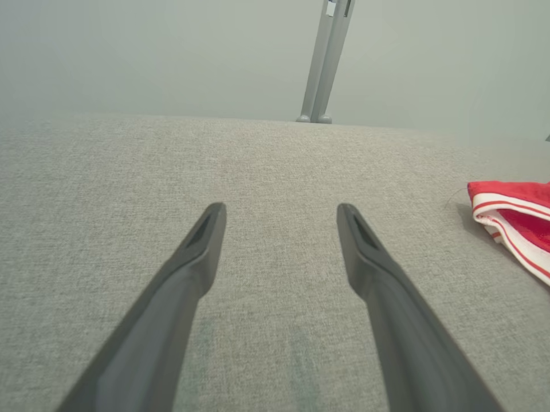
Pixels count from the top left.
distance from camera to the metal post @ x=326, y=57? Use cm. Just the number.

62.4

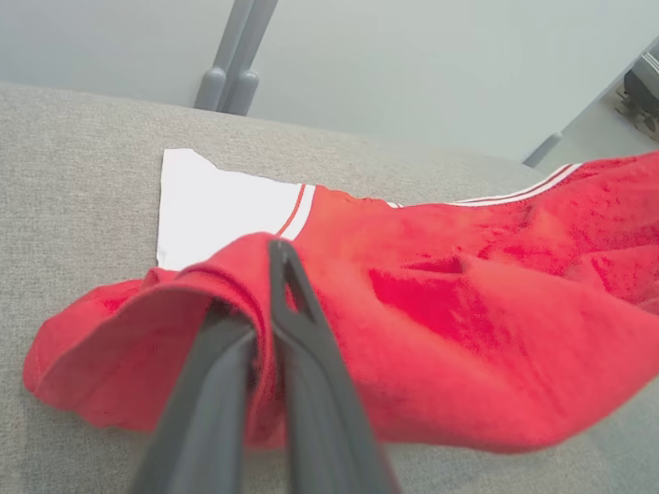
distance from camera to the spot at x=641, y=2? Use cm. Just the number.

88.5

